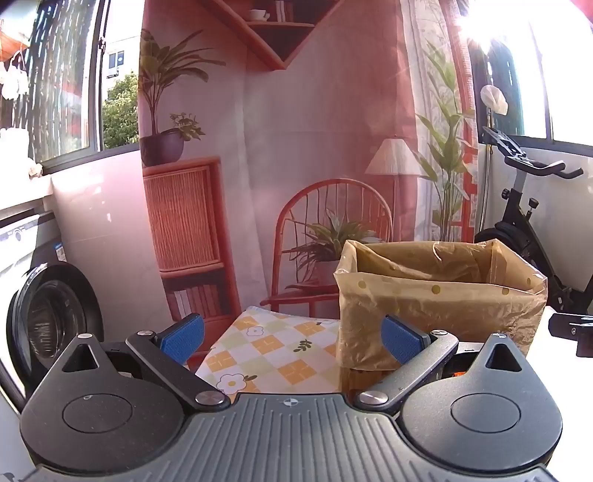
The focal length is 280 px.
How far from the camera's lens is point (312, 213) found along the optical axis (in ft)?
2.60

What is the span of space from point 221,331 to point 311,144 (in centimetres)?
60.9

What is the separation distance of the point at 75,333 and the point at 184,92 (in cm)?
94.2

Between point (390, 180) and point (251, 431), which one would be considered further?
point (390, 180)

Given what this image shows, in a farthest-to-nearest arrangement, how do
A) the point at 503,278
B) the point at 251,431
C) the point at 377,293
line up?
1. the point at 503,278
2. the point at 377,293
3. the point at 251,431

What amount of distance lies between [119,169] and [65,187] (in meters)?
0.27

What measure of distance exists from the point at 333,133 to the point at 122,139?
0.89 metres

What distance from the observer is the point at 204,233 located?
27.89 inches

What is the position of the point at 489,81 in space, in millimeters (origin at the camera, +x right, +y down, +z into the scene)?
(1299, -1107, 1205)

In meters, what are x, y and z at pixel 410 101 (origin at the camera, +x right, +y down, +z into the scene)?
(0.404, -0.506, 0.778)

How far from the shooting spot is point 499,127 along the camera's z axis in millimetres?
1284

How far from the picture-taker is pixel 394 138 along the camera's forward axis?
79.9 centimetres

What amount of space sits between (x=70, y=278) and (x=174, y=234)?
515 millimetres

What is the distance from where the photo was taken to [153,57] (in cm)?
53.2

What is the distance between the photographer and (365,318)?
325 mm

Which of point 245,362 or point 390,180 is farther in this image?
point 390,180

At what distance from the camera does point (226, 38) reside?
0.57 meters

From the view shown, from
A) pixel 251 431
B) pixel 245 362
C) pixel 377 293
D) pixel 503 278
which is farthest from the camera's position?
pixel 245 362

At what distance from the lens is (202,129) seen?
0.63 m

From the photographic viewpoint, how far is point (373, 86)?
72.8 cm

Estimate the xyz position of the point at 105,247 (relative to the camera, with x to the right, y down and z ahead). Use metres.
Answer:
(-0.753, -0.014, 0.942)

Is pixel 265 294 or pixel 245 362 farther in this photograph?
pixel 265 294

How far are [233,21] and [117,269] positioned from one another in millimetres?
995
